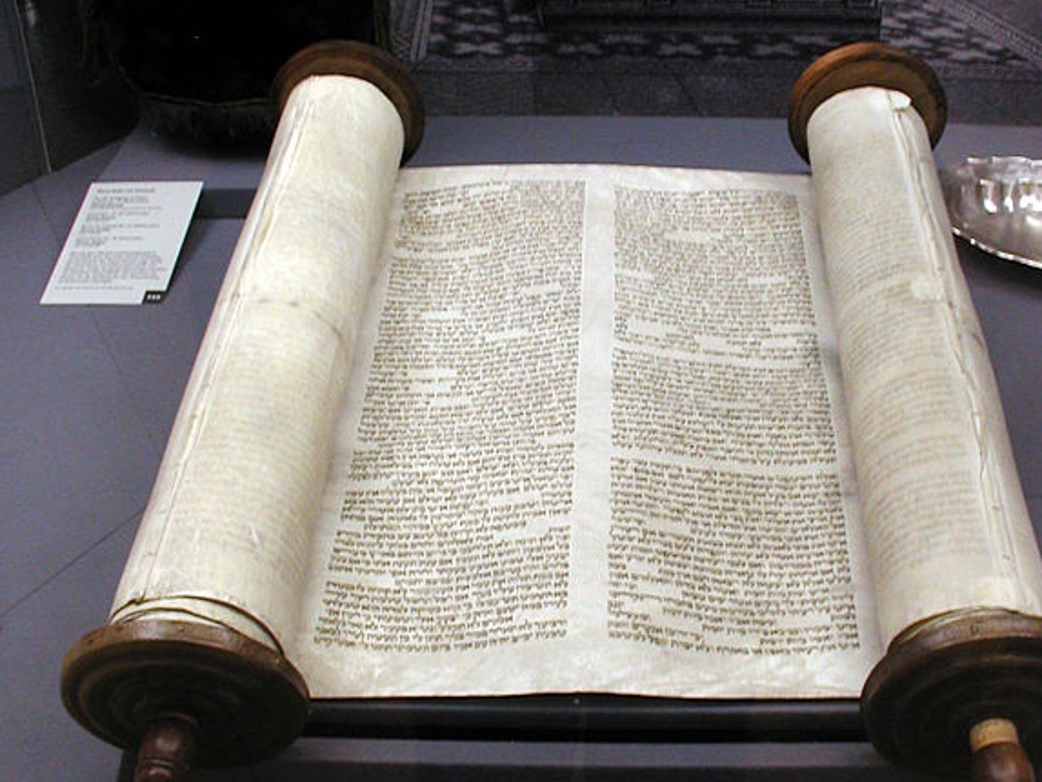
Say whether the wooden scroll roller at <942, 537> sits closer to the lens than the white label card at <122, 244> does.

yes

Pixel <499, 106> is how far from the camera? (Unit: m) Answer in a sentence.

Relative to the camera, pixel <499, 106> sits at a depth of 1.92 meters.

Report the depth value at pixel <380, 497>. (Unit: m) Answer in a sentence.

Pixel <380, 497> appears at a camera distance of 1.24 meters.

